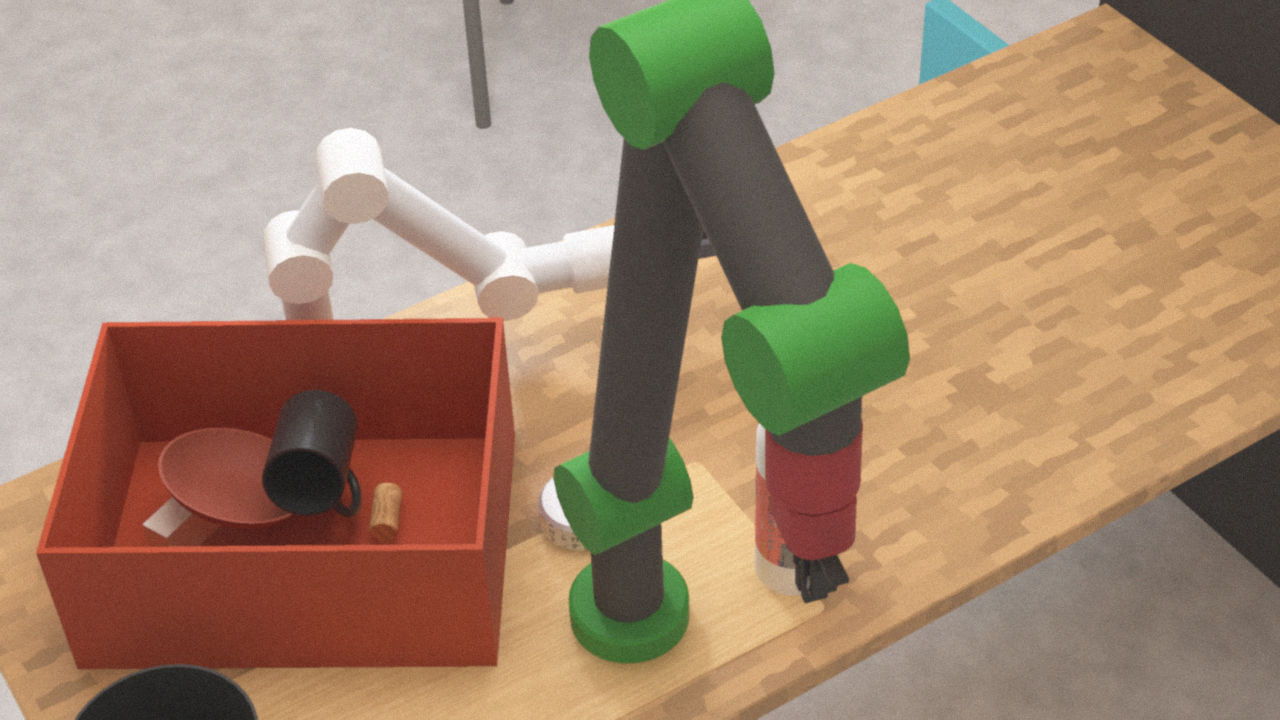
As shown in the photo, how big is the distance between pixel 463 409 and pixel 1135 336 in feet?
2.405

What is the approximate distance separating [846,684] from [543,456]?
81.3 cm

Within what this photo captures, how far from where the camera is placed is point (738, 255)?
54.93 inches

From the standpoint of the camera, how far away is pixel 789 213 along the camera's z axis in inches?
54.95

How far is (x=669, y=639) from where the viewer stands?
196.0 cm

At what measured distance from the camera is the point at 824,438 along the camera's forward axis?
4.690 feet

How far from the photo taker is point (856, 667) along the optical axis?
282.0 centimetres

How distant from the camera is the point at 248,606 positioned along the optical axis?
1.911 m

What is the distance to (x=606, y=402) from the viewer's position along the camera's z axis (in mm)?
1727

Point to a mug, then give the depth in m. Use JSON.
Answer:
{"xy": [307, 471], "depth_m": 2.075}

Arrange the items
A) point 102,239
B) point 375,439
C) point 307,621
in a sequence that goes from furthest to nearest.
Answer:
point 102,239 > point 375,439 > point 307,621

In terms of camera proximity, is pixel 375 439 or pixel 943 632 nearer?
pixel 375 439

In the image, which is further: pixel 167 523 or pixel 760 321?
pixel 167 523

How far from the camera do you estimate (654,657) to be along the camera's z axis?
6.444 feet

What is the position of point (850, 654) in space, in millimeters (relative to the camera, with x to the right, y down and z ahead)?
(199, 279, 1976)

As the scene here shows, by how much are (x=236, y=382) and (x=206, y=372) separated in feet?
0.104

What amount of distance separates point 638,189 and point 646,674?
623 mm

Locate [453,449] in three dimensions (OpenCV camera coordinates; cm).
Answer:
(-19.4, 9.3, 216.8)
